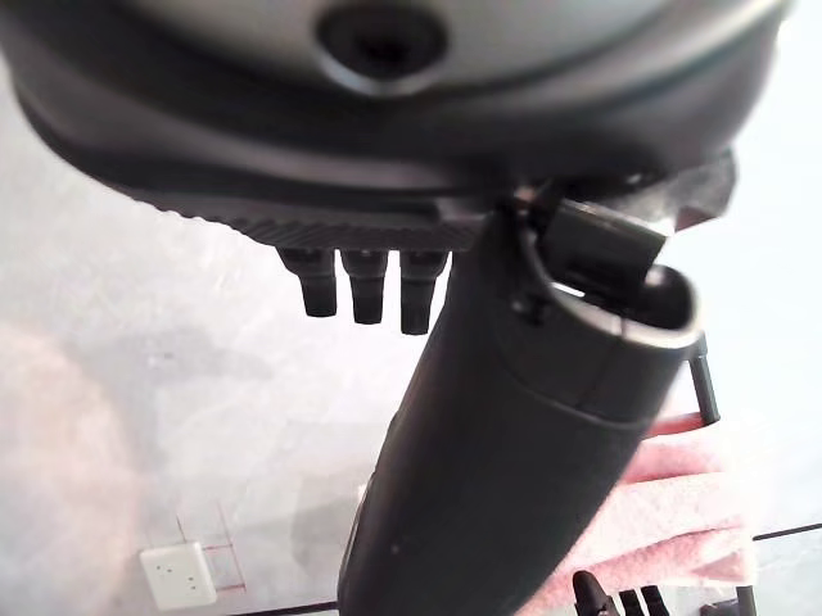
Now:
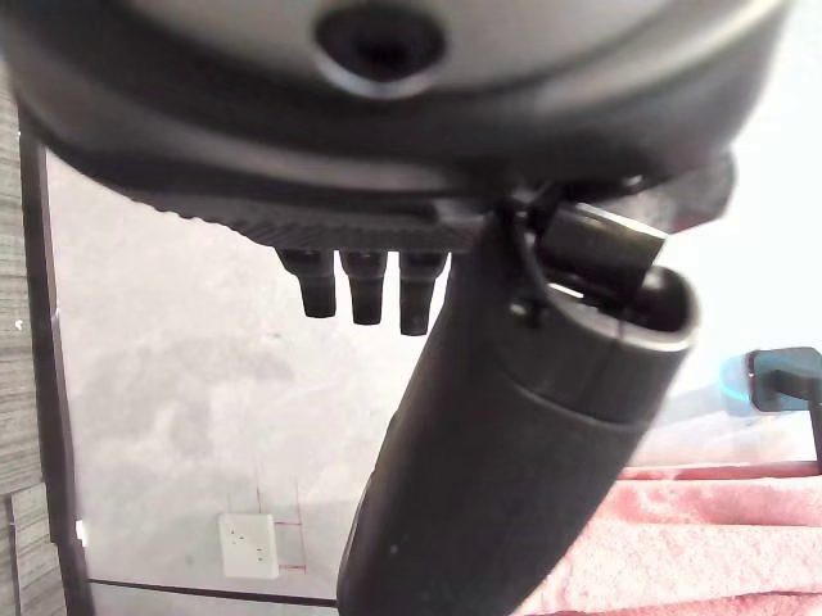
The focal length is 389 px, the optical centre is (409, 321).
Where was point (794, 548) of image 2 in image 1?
out of view
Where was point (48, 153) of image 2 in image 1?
hidden
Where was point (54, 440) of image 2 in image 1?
hidden
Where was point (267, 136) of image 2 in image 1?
on the gripper
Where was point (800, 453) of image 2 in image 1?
out of view
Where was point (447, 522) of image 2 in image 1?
on the gripper
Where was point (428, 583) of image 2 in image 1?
on the gripper
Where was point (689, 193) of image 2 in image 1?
on the gripper
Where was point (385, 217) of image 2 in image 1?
on the gripper
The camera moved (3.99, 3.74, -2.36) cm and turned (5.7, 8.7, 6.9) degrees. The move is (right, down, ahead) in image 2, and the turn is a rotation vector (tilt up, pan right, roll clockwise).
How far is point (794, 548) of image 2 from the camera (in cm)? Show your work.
Match in image 1: out of view, so can't triangulate
Estimated depth: about 64.4 cm
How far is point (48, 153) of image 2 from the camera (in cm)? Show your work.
Match in image 1: hidden, so can't triangulate
Estimated depth: about 37.6 cm
